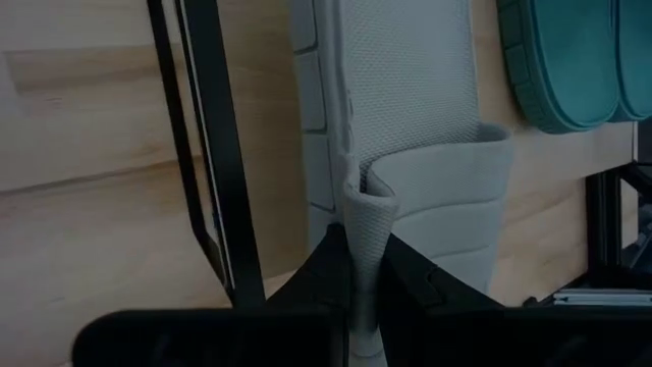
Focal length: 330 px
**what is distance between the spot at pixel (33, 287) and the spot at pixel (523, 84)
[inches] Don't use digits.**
Fifteen inches

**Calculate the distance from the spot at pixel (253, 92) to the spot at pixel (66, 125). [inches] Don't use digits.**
Six inches

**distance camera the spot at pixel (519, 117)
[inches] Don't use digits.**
Ten inches

